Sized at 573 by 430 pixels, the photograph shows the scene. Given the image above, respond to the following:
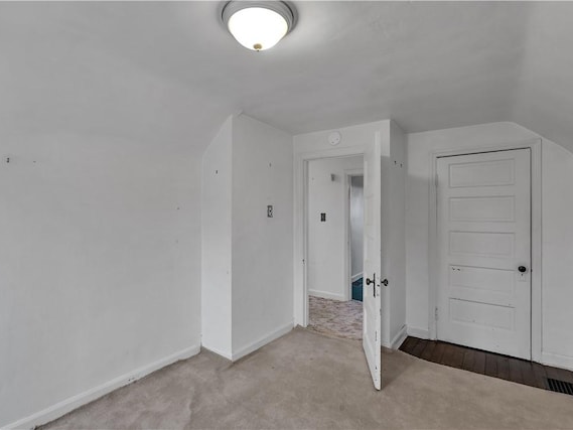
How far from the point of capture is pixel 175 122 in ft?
7.92

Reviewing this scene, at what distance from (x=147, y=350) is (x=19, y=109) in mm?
1963

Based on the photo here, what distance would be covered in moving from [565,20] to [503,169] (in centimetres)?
204

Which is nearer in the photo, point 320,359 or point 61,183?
point 61,183

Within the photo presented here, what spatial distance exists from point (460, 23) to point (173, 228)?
2.45 metres

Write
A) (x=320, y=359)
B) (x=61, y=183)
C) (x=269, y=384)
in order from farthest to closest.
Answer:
1. (x=320, y=359)
2. (x=269, y=384)
3. (x=61, y=183)

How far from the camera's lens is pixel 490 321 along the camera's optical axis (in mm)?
3157

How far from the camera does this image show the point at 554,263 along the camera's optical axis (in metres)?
2.86

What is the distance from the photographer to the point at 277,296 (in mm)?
3254

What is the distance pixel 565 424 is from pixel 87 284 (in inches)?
132

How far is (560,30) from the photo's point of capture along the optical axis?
4.65ft

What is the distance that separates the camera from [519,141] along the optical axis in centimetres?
297

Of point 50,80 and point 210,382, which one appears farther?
point 210,382

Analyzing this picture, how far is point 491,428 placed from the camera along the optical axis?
1946 millimetres

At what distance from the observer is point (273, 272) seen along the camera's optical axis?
3192 mm

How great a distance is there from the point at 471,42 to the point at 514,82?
0.72m

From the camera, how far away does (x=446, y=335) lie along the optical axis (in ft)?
11.0

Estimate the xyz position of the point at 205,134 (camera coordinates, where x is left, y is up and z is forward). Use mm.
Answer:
(742, 737, 2712)

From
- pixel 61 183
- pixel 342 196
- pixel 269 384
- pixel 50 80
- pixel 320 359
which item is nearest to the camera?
pixel 50 80

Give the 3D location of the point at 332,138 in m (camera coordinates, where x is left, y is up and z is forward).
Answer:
(-0.49, 0.83, 3.26)

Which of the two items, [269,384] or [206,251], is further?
[206,251]

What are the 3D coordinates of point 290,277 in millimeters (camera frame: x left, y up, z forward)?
(-40, -721, 3461)

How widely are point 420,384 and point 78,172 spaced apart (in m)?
3.02
